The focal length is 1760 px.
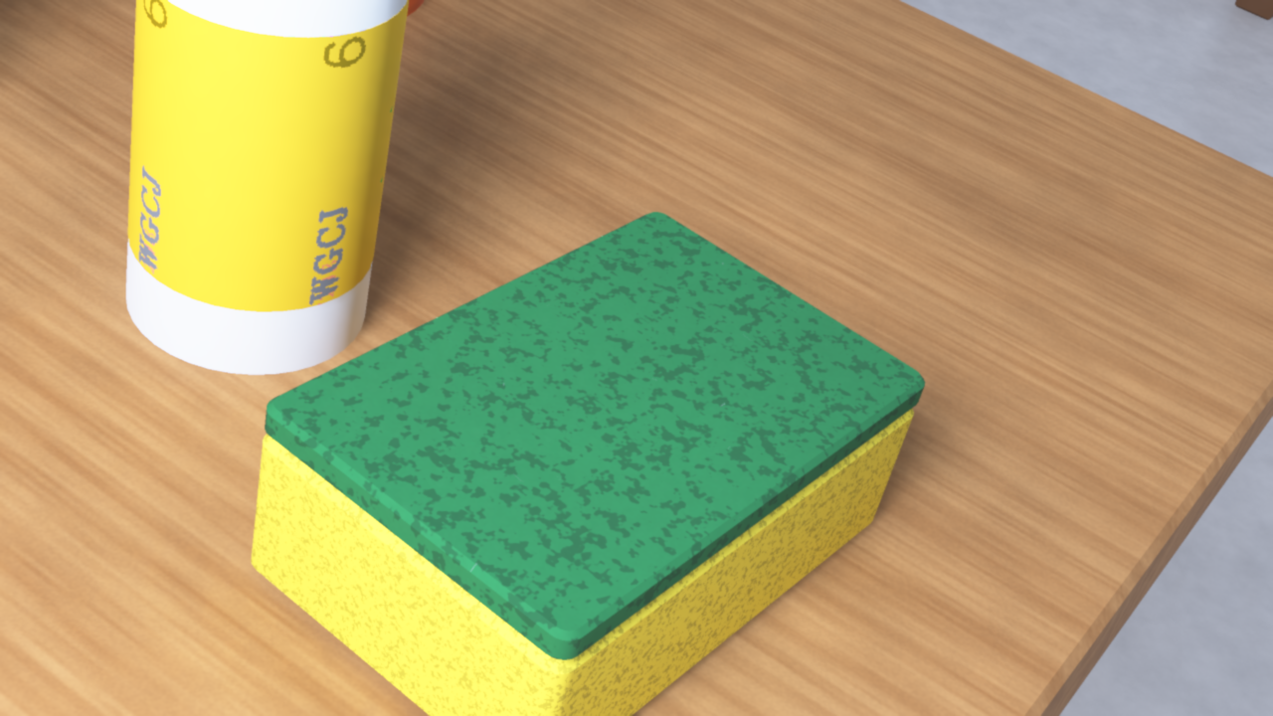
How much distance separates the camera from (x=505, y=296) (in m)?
0.309

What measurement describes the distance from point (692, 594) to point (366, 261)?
104 millimetres

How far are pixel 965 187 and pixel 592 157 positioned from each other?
99 millimetres

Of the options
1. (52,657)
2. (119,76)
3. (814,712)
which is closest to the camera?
(52,657)

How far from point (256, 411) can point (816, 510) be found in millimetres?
106

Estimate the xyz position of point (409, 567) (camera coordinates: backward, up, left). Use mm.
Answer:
(-264, -32, 34)

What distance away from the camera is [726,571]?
283mm

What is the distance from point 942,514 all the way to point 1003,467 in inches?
0.93

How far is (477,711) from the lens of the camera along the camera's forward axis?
0.876 ft

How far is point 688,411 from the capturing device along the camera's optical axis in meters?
0.294

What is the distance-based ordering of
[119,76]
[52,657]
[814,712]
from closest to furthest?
[52,657] → [814,712] → [119,76]

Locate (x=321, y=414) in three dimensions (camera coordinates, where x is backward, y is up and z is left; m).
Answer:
(-0.274, -0.009, 0.049)

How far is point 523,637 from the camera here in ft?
0.836

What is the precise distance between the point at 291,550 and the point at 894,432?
10.8 centimetres

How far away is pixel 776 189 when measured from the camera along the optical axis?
431 millimetres

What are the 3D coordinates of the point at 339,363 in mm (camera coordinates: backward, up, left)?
(-343, -1, 58)

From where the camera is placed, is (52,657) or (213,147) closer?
(52,657)

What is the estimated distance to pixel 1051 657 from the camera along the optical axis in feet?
1.044

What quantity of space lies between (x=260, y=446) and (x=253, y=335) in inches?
0.89

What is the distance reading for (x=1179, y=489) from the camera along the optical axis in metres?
0.367

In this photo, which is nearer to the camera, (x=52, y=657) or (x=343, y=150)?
(x=52, y=657)

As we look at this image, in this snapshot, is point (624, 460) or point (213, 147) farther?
point (213, 147)

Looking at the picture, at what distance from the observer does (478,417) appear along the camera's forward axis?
282 millimetres
